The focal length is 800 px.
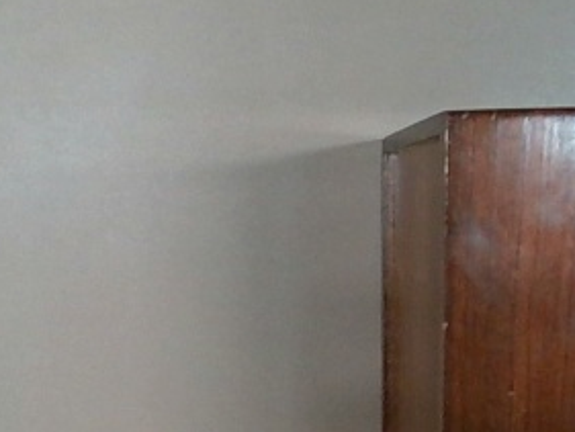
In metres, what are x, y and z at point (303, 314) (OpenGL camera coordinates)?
(0.012, -0.080, -0.638)

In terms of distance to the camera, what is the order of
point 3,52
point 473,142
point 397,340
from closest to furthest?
point 473,142, point 397,340, point 3,52

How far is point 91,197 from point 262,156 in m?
0.140

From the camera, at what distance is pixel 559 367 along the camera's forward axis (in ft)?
1.419

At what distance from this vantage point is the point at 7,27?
625 millimetres

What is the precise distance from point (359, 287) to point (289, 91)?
164 millimetres

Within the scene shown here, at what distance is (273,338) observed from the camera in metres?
0.638

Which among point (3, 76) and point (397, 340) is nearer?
point (397, 340)

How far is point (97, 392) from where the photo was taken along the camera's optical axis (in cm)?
63.3

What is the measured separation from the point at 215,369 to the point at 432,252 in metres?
0.250

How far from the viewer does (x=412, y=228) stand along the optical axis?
1.710ft

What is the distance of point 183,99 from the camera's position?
63.2cm

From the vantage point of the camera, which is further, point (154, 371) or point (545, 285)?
point (154, 371)

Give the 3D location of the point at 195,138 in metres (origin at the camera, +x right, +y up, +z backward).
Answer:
(-0.073, 0.060, -0.632)

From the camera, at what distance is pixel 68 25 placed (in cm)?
62.7

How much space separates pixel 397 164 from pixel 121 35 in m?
0.237

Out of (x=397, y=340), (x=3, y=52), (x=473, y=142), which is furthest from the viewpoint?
(x=3, y=52)

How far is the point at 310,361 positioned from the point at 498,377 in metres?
0.231

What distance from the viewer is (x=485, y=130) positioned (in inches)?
16.90

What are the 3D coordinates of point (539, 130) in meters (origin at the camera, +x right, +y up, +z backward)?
(0.130, 0.043, -0.430)

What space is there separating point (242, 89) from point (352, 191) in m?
0.118

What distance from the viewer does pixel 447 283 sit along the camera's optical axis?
0.430 m
